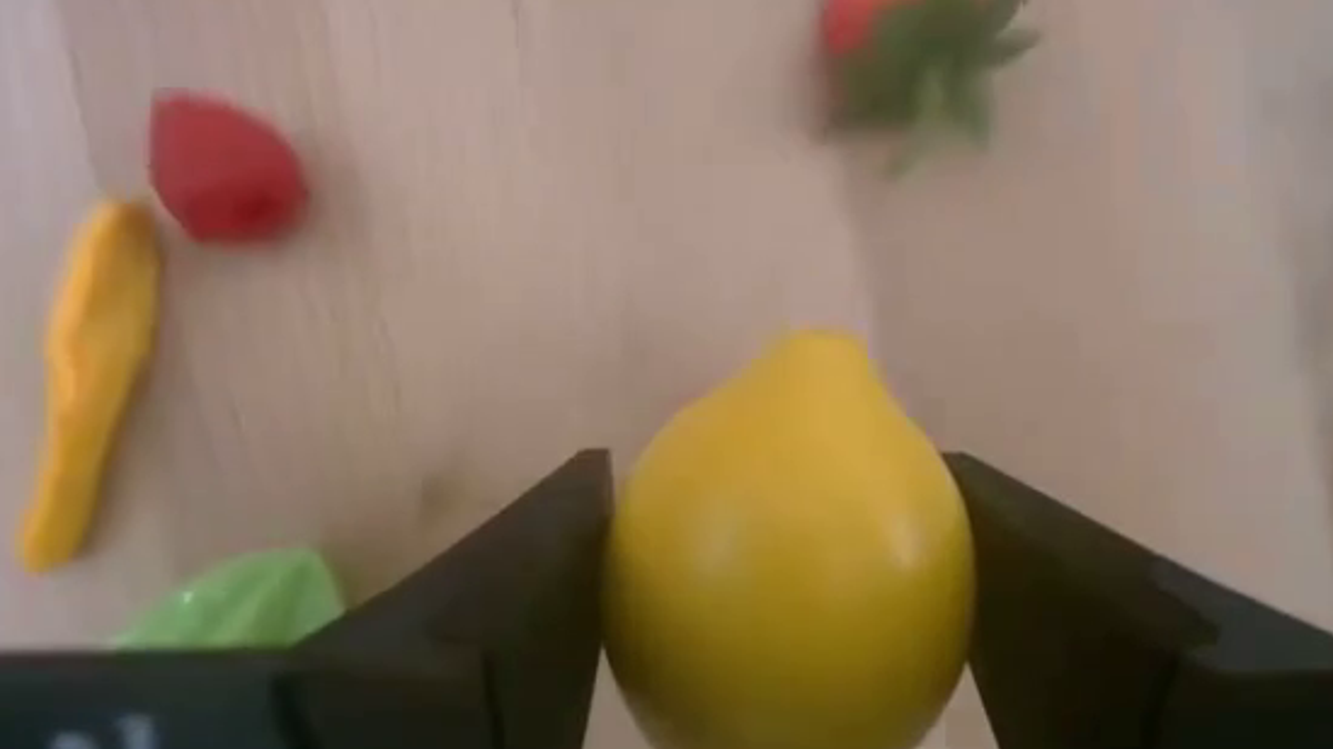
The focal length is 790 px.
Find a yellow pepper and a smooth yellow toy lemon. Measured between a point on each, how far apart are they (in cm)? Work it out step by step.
Yellow pepper: pixel (100, 330), depth ≈ 13.6 cm
Smooth yellow toy lemon: pixel (791, 529), depth ≈ 7.8 cm
Gap across the image ≈ 11.6 cm
Depth gap = 13.6 − 7.8 = 5.8 cm
Distance = √(gap across the image² + depth gap²) = √(11.6² + 5.8²) = 13.0 cm
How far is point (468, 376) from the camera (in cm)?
15.0
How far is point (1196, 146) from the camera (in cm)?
16.8
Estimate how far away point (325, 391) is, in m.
0.148
